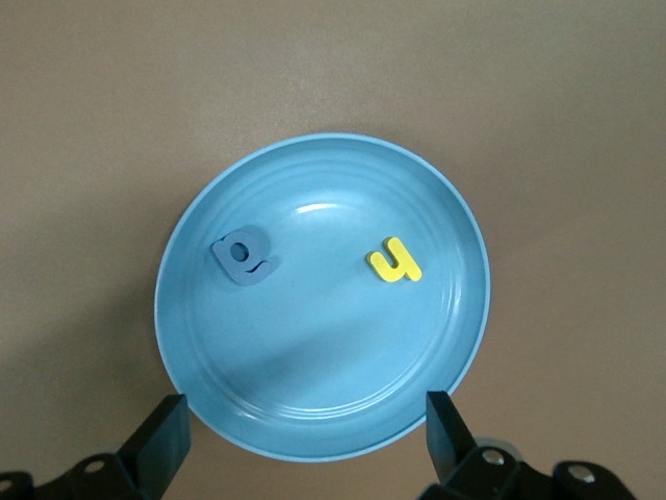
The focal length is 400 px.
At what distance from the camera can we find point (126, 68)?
0.21m

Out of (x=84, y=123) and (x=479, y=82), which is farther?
(x=479, y=82)

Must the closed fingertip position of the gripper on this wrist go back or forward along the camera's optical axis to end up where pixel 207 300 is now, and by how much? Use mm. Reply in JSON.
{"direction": "forward", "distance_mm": 68}

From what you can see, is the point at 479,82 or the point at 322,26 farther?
the point at 479,82

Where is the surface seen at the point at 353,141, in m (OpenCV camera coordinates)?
(0.010, -0.060, 0.219)

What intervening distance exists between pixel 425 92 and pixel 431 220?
0.08 m

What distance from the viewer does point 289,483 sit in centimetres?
27.4

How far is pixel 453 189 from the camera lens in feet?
0.76

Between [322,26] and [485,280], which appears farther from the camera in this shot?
[485,280]

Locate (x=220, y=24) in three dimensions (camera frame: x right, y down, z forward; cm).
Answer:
(-6.2, -12.3, 21.6)

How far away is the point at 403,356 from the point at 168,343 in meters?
0.14

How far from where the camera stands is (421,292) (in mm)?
260

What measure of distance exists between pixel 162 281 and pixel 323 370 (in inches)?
4.41

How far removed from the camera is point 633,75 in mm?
275

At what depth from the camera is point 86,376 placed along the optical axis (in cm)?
23.3

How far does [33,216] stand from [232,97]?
12.4 cm

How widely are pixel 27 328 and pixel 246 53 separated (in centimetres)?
19.5

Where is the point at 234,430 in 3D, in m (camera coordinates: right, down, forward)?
(-0.059, 0.105, 0.236)

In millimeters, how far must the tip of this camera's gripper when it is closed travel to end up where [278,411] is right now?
99

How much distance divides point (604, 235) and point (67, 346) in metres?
0.36

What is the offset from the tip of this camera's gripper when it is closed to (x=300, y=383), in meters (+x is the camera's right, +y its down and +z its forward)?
(-0.011, 0.024, 0.090)

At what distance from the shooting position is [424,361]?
265 mm

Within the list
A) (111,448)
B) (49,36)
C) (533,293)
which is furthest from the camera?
(533,293)

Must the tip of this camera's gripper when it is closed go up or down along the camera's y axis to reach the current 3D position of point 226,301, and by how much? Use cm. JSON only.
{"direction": "up", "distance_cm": 3.0}

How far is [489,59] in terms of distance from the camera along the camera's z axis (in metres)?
0.25

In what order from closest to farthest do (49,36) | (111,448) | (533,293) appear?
1. (49,36)
2. (111,448)
3. (533,293)

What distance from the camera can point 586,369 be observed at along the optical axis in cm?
31.1
